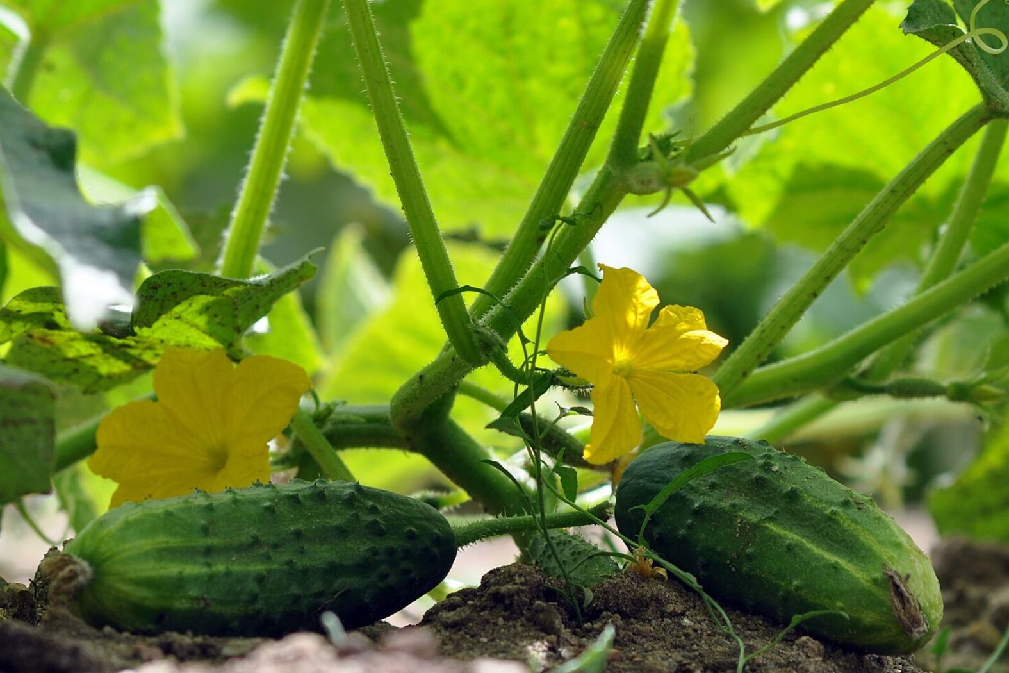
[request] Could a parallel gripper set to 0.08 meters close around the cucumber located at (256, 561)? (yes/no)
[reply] Yes.
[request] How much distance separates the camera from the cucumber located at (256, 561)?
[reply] 38.9 centimeters.
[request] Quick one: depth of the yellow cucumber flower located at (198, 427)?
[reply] 43.8 centimeters.
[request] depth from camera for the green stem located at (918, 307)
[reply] 49.5 centimeters.
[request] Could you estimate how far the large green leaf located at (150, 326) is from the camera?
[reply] 43.6 centimeters.
